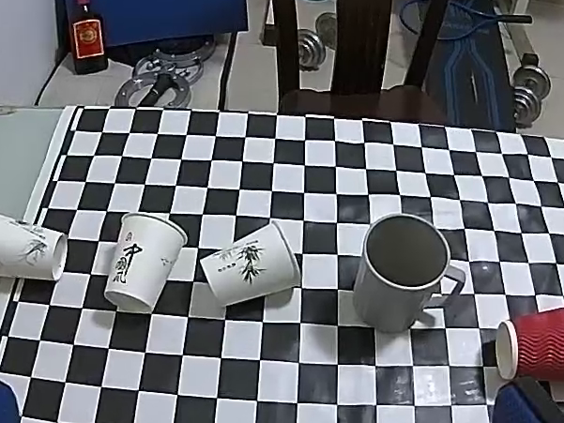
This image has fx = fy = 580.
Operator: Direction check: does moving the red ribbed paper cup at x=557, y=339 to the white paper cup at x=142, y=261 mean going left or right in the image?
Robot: left
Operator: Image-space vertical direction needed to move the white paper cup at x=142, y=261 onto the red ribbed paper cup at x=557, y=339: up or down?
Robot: down
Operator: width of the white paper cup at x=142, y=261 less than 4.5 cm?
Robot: no
